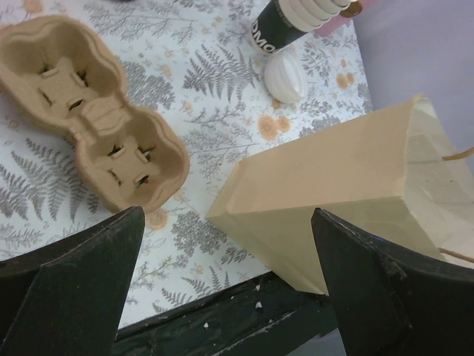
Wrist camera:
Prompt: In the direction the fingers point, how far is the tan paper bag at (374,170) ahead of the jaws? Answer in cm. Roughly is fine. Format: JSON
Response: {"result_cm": 7}

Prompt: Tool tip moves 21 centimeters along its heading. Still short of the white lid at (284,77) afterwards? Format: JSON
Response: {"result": true}

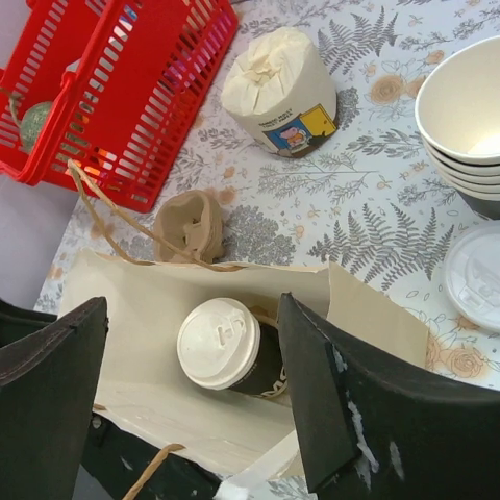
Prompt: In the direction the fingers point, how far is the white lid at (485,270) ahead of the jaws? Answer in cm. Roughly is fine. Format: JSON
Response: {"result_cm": 13}

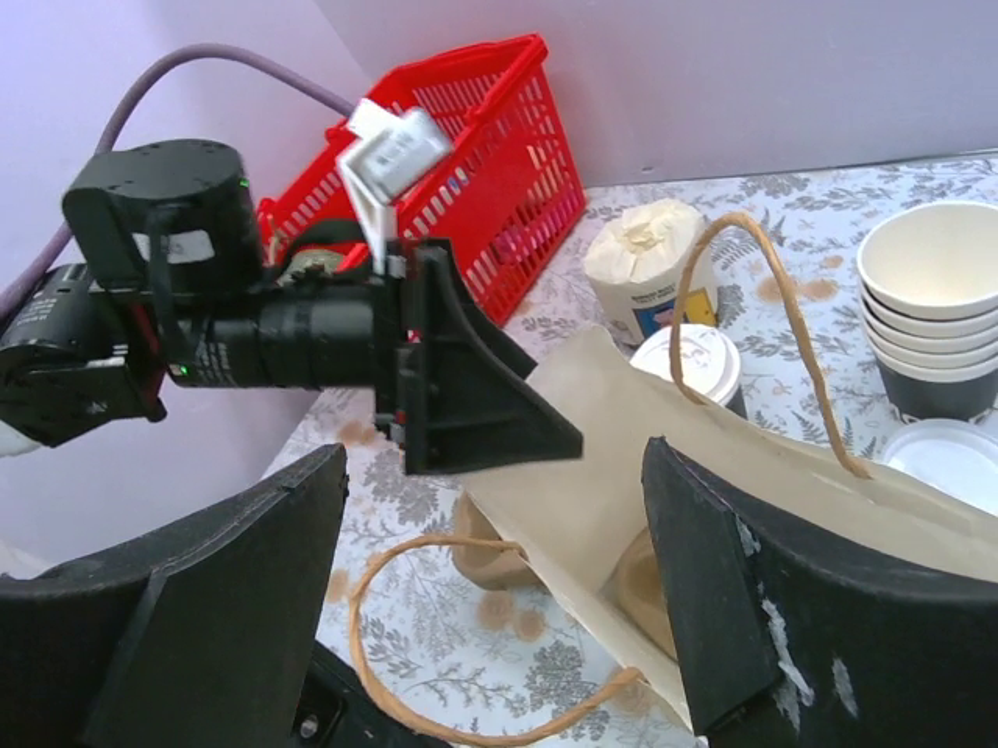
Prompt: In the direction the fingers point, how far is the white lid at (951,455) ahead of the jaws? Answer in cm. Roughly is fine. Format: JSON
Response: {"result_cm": 15}

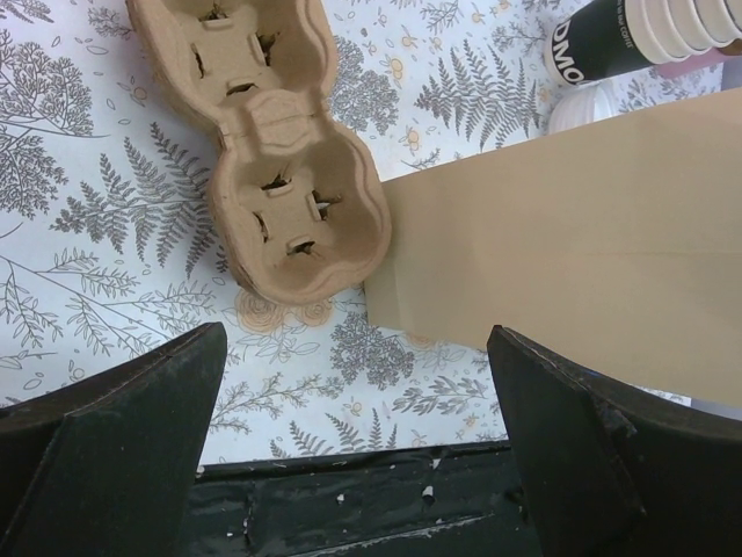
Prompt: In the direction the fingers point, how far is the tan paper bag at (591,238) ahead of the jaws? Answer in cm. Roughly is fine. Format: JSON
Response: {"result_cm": 6}

